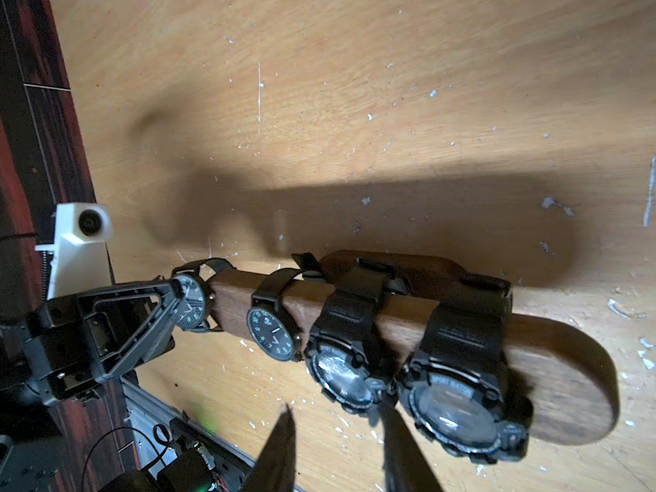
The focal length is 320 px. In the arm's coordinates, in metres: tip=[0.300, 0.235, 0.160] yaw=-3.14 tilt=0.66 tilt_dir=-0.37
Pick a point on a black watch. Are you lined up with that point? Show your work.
Black watch: pixel (275, 330)
Where the gripper would land if lowered vertically: (332, 428)
Offset right in the image ≈ -0.089 m
Offset up in the image ≈ -0.024 m, ignoring height (the point only appears above the landing spot because of the viewpoint)
Image right, in the arm's axes = (cos(yaw), sin(yaw)) = (cos(-3.14), sin(-3.14)) = (-1.000, -0.002)
Image up, in the arm's axes = (-sin(yaw), cos(yaw)) = (0.002, -1.000)
Move = offset right × image right + offset up × image up = -0.089 × (-1.000, -0.002) + (-0.024) × (0.002, -1.000) = (0.089, 0.024) m
New position = tip + move = (0.300, 0.235) + (0.089, 0.024) = (0.389, 0.259) m
Distance to move = √(0.089² + 0.024²) = 0.092 m
Lined up (within 0.02 m)? 0.092 ≥ 0.02, so no
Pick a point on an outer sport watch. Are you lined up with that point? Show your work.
Outer sport watch: pixel (460, 404)
Where the gripper would land if lowered vertically: (332, 428)
Offset right in the image ≈ 0.023 m
Offset up in the image ≈ -0.015 m, ignoring height (the point only appears above the landing spot because of the viewpoint)
Image right, in the arm's axes = (cos(yaw), sin(yaw)) = (cos(-3.14), sin(-3.14)) = (-1.000, -0.002)
Image up, in the arm's axes = (-sin(yaw), cos(yaw)) = (0.002, -1.000)
Move = offset right × image right + offset up × image up = 0.023 × (-1.000, -0.002) + (-0.015) × (0.002, -1.000) = (-0.023, 0.015) m
New position = tip + move = (0.300, 0.235) + (-0.023, 0.015) = (0.277, 0.250) m
Distance to move = √((-0.023)² + 0.015²) = 0.027 m
Lined up (within 0.02 m)? 0.027 ≥ 0.02, so no
